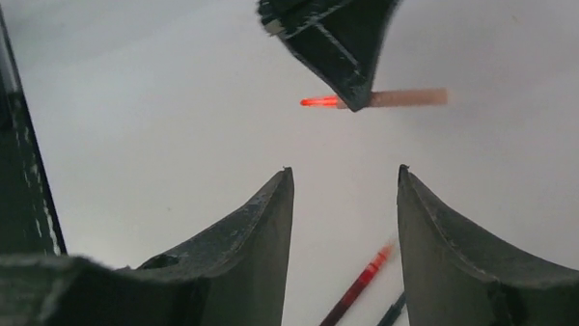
Best lateral move for the gripper to line up with the red pen located at (328, 323): left.
To be in the horizontal centre of the wrist-camera image, the black pen located at (394, 312) would need to be nudged to the left.
